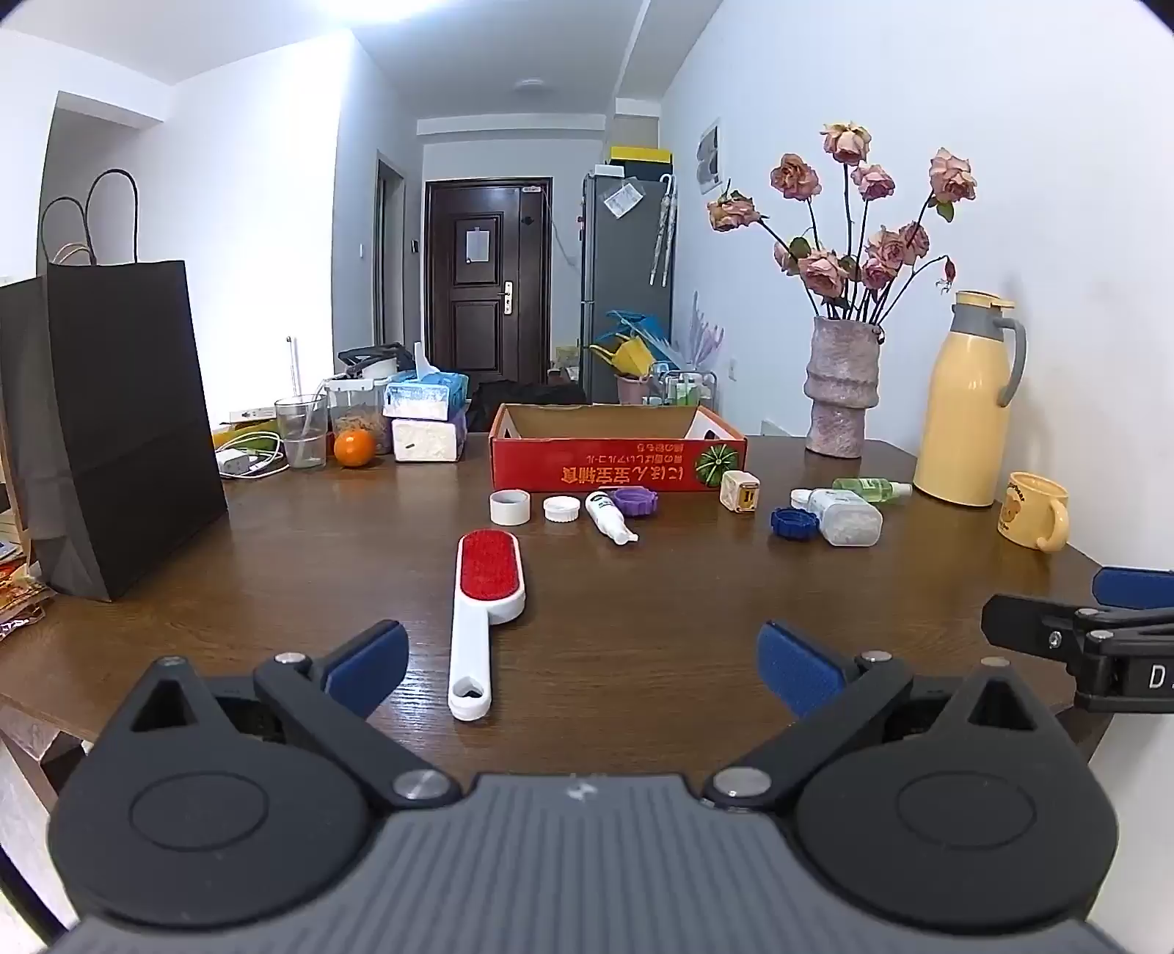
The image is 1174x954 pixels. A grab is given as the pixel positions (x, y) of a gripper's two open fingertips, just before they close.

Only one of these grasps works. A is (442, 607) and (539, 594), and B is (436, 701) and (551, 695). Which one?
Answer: A

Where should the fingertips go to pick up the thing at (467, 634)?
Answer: [[443, 621], [539, 617]]

